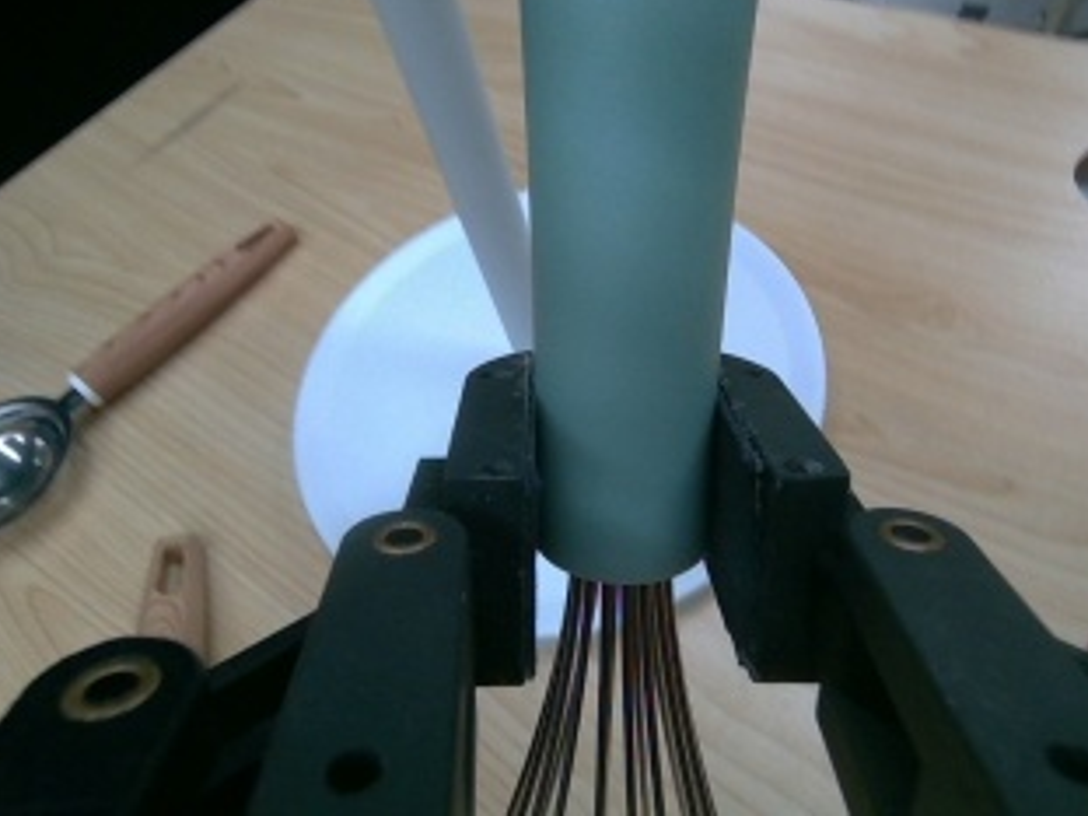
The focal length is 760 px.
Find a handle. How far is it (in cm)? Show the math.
Position in the image: (134, 351)
Opposite edges: (83, 392), (292, 228)
Size in pixels = √((292 − 83)² + (392 − 228)²) = 266 px
True size ≈ 12.0 cm
Distance from the camera = focal length × true size / size in pixels = 760 × 12.0 / 266 = 34.3 cm
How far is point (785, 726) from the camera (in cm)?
22.5
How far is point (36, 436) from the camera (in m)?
0.324
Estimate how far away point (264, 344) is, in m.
0.347
